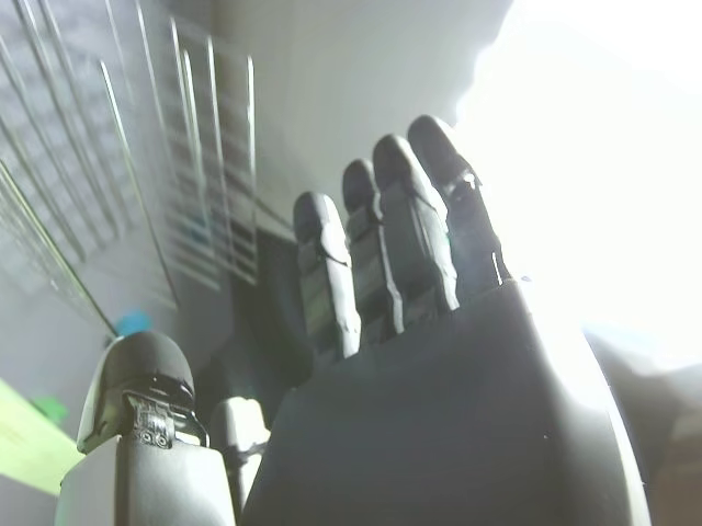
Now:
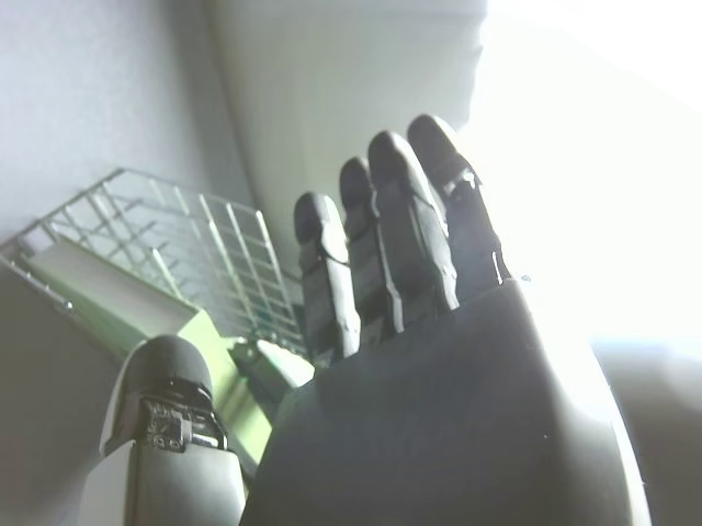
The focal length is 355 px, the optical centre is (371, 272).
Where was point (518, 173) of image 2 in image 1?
[520, 125]
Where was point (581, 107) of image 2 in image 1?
[603, 69]
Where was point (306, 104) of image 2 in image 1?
out of view
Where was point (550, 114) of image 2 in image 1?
[571, 67]
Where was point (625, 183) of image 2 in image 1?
[613, 162]
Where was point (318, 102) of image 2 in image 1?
out of view
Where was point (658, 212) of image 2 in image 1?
[630, 199]
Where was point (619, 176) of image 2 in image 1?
[610, 154]
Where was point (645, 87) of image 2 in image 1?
[667, 65]
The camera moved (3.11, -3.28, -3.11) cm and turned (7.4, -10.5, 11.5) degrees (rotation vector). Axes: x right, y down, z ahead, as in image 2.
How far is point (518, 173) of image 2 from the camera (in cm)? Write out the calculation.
Same point in image 1: (520, 125)
Lens distortion: small
With the camera's turn undone = (520, 125) rotated by (-7.4, 10.5, -11.5) degrees = (563, 132)
Disparity in x = 563 - 518 = 45 px
Pixels from centre = 563 - 371 = 192 px
Depth = (focal length * move right - pixels from centre * move ahead) / disparity = (355 * 3.11 - 192 * (-3.11)) / 45 = (1104.05 - (-597.12)) / 45 = 1701.17 / 45 = 37.8 cm
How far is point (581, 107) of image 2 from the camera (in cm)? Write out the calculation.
Same point in image 1: (603, 69)
Lens distortion: small
With the camera's turn undone = (603, 69) rotated by (-7.4, 10.5, -11.5) degrees = (639, 54)
Disparity in x = 639 - 581 = 58 px
Pixels from centre = 639 - 371 = 268 px
Depth = (focal length * move right - pixels from centre * move ahead) / disparity = (355 * 3.11 - 268 * (-3.11)) / 58 = (1104.05 - (-833.48)) / 58 = 1937.53 / 58 = 33.4 cm
